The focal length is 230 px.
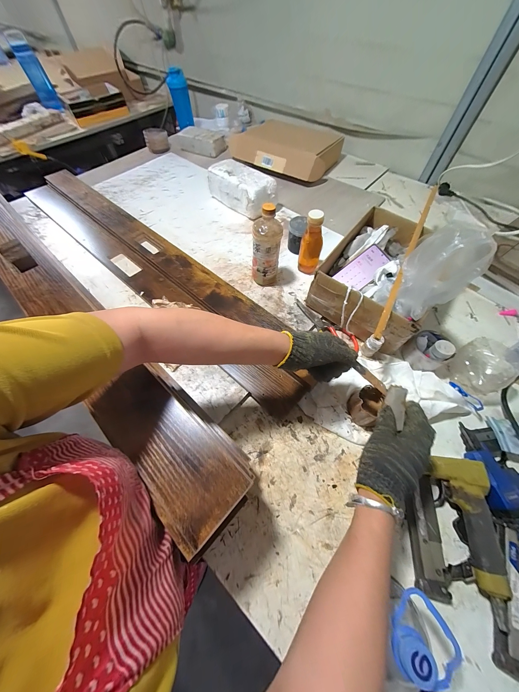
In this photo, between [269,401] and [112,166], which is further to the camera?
[112,166]

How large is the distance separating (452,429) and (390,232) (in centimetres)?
48.5

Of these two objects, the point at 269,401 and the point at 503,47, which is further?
the point at 503,47

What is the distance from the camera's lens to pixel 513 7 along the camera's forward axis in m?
0.593

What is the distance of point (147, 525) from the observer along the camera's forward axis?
23.9 cm

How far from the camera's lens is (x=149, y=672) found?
0.175m

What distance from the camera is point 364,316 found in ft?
1.678

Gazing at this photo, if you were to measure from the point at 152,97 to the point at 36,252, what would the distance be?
1.860 meters

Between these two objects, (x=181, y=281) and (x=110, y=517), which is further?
(x=181, y=281)

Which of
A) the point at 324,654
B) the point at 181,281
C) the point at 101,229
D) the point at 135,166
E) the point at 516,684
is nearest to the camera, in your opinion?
the point at 324,654

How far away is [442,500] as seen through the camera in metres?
0.407

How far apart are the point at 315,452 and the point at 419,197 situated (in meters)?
1.056

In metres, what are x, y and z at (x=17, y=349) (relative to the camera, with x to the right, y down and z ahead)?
(-0.185, 0.003, 0.175)

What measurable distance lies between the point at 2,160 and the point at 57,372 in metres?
2.081

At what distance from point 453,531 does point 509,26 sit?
1.242 metres

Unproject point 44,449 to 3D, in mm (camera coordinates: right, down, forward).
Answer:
(-200, 96, 212)

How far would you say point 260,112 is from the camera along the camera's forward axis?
47.00 inches

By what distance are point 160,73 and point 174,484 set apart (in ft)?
8.058

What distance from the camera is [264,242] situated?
1.741 ft

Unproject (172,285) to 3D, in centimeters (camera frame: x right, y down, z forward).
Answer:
(-24.2, -17.0, 63.4)

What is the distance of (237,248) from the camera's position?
737 mm

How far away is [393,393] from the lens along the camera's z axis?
0.361 meters

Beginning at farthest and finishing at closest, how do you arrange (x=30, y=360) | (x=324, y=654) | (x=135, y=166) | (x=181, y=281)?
(x=135, y=166) > (x=181, y=281) > (x=324, y=654) > (x=30, y=360)
